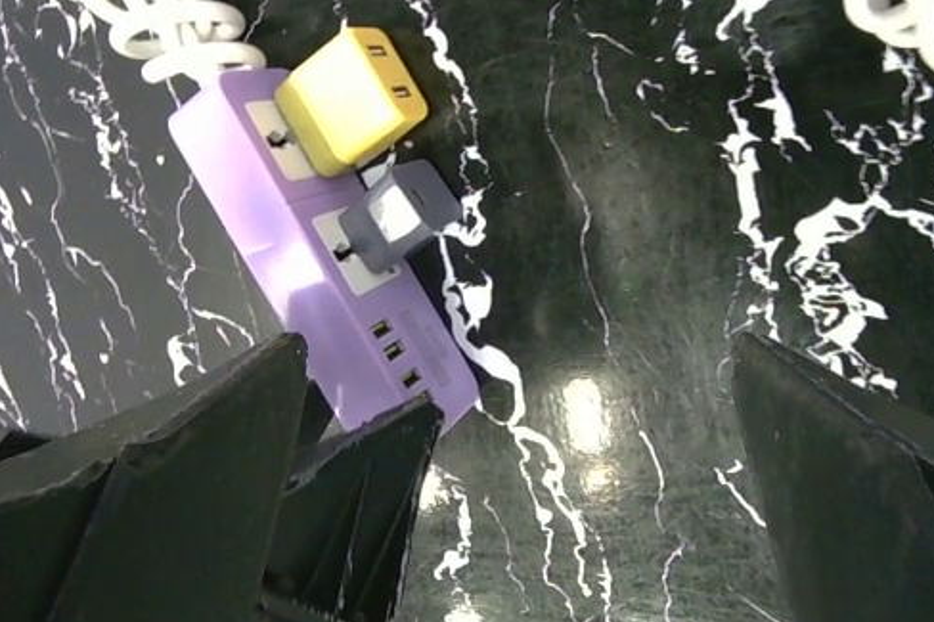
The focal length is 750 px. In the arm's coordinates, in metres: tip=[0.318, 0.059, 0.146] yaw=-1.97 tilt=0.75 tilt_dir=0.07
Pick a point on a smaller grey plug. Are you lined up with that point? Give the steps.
Smaller grey plug: at (395, 213)
Going straight down, the gripper lands at: (665, 230)
Gap right in the picture ≈ -0.093 m
Gap up in the picture ≈ 0.006 m
Picture right, in the arm's axes = (cos(yaw), sin(yaw)) = (cos(-1.97), sin(-1.97)) = (-0.389, -0.921)
Picture up, in the arm's axes = (-sin(yaw), cos(yaw)) = (0.921, -0.389)
Move = gap right × picture right + gap up × picture up = -0.093 × (-0.389, -0.921) + 0.006 × (0.921, -0.389) = (0.042, 0.083) m
Target = tip + move = (0.318, 0.059) + (0.042, 0.083) = (0.360, 0.142) m
Distance to move = √(0.042² + 0.083²) = 0.093 m
Lined up (within 0.02 m)? 0.093 ≥ 0.02, so no
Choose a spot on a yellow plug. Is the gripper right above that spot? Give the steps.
Yellow plug: at (349, 100)
Going straight down, the gripper lands at: (665, 230)
Gap right in the picture ≈ -0.111 m
Gap up in the picture ≈ 0.047 m
Picture right, in the arm's axes = (cos(yaw), sin(yaw)) = (cos(-1.97), sin(-1.97)) = (-0.389, -0.921)
Picture up, in the arm's axes = (-sin(yaw), cos(yaw)) = (0.921, -0.389)
Move = gap right × picture right + gap up × picture up = -0.111 × (-0.389, -0.921) + 0.047 × (0.921, -0.389) = (0.086, 0.084) m
Target = tip + move = (0.318, 0.059) + (0.086, 0.084) = (0.404, 0.143) m
Distance to move = √(0.086² + 0.084²) = 0.120 m
Lined up (within 0.02 m)? 0.120 ≥ 0.02, so no
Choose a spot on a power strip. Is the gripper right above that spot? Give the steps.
Power strip: at (316, 272)
Going straight down, the gripper lands at: (665, 230)
Gap right in the picture ≈ -0.116 m
Gap up in the picture ≈ -0.014 m
Picture right, in the arm's axes = (cos(yaw), sin(yaw)) = (cos(-1.97), sin(-1.97)) = (-0.389, -0.921)
Picture up, in the arm's axes = (-sin(yaw), cos(yaw)) = (0.921, -0.389)
Move = gap right × picture right + gap up × picture up = -0.116 × (-0.389, -0.921) + (-0.014) × (0.921, -0.389) = (0.032, 0.112) m
Target = tip + move = (0.318, 0.059) + (0.032, 0.112) = (0.350, 0.171) m
Distance to move = √(0.032² + 0.112²) = 0.116 m
Lined up (within 0.02 m)? 0.116 ≥ 0.02, so no
